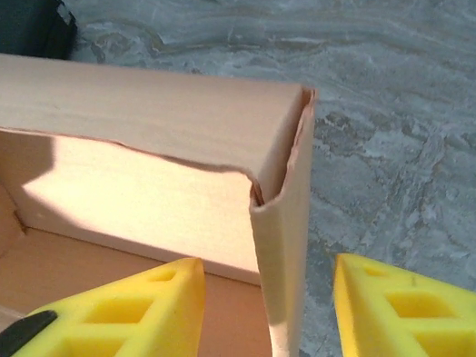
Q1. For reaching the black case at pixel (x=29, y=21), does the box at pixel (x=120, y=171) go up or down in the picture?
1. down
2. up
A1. 2

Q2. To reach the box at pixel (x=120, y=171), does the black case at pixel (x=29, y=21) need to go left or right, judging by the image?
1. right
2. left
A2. 1

